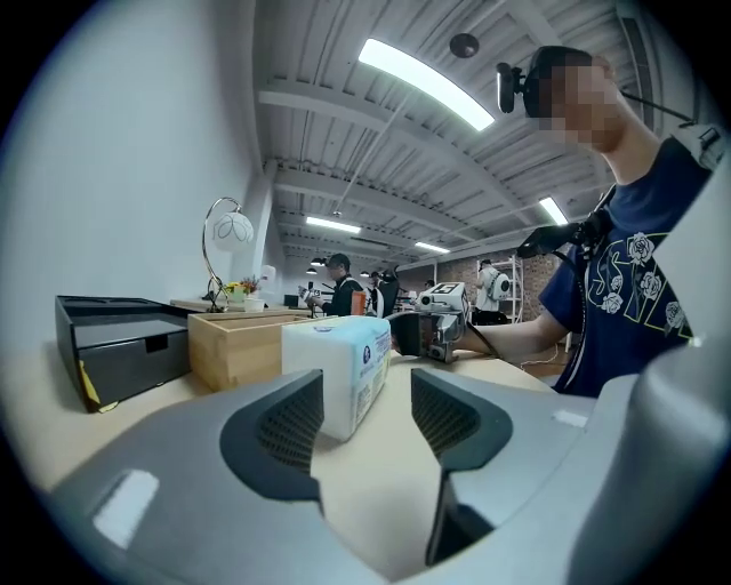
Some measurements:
What's the distance to the tissue box from the camera position? In cm, please. Don't guess: give 'absent' if it isn't shown. -> Approximately 12.7 centimetres
Locate any container with one point. Don't guess: give 'absent' if it isn't shown. -> [234, 347]
So how far away from us is point [399, 341] in this picture? In cm, please. -> Approximately 33.6 centimetres
